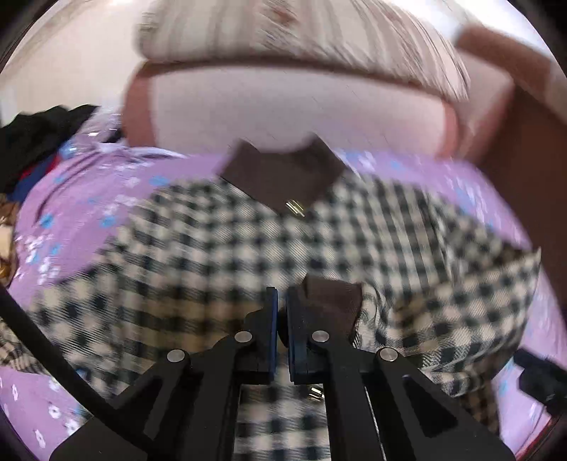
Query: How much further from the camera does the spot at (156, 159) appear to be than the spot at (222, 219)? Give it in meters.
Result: 0.103 m
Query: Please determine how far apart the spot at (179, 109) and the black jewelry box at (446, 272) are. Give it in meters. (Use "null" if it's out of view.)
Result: null
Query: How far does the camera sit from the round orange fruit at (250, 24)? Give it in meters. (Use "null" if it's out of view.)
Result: null
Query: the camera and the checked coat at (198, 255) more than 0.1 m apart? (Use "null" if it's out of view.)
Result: yep
